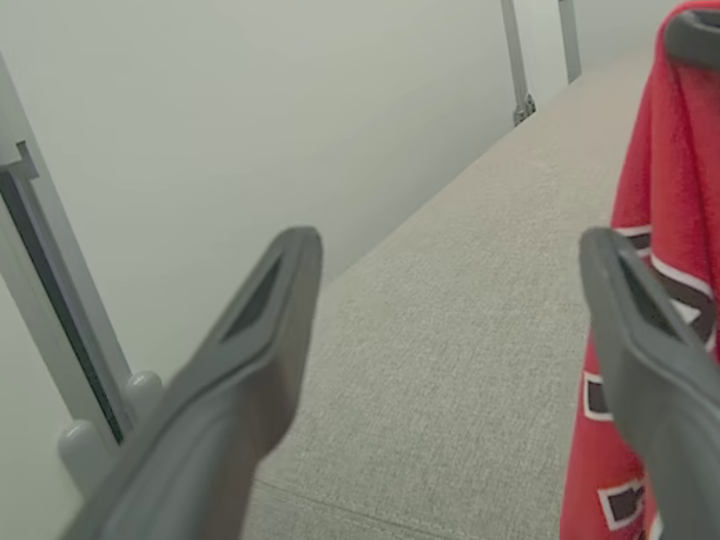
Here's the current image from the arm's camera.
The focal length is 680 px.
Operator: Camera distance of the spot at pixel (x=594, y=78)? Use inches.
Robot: 36.7 in
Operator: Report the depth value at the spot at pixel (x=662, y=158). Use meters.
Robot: 0.136 m
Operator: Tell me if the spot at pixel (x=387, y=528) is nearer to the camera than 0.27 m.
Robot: no
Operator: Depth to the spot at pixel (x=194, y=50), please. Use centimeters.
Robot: 76.7 cm
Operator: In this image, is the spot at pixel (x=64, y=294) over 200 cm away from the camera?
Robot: no
